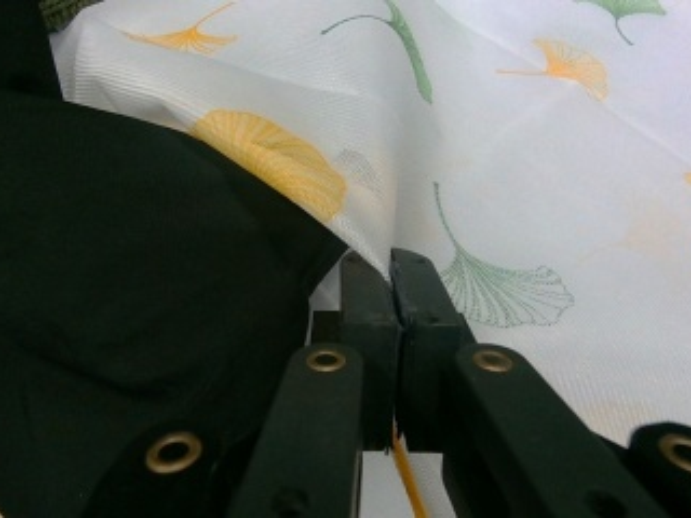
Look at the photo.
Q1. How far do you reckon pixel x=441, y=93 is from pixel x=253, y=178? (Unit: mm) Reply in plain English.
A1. About 136 millimeters, straight-line.

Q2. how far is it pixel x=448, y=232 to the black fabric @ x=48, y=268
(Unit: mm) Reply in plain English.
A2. Roughly 162 millimeters in a straight line.

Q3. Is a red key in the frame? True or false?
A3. False

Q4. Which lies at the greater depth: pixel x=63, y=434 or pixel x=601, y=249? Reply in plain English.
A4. Pixel x=601, y=249 is the more distant one.

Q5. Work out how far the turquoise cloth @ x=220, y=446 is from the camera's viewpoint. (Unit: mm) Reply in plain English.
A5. I can't spot any turquoise cloth.

